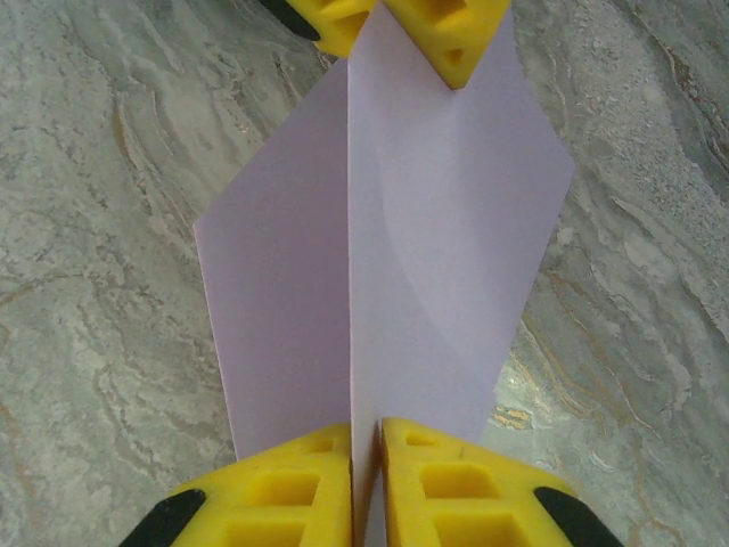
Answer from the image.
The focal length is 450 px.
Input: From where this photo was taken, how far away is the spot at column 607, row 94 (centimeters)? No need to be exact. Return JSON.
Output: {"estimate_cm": 20}
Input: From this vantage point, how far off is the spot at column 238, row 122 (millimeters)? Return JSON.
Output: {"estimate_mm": 143}
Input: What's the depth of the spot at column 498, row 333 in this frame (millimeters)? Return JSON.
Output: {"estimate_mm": 135}
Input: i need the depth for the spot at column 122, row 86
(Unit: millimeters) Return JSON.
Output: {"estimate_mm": 136}
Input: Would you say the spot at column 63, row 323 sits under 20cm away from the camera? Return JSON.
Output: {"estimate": true}
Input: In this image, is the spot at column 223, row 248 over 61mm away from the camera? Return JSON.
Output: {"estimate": true}
